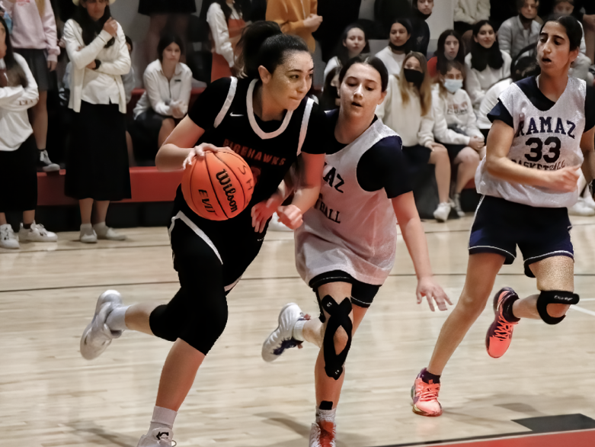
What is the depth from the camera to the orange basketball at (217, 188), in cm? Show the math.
Opposite edges: (180, 185), (254, 184)
True size parallel to the image plane ≈ 22.5 cm
Size in the image = √((254 - 180)² + (185 - 184)²) = 74 px
Focal length ≈ 1670 px
Distance from the camera = focal length × true size / size in the image = 1670 × 22.5 / 74 = 507.8 cm
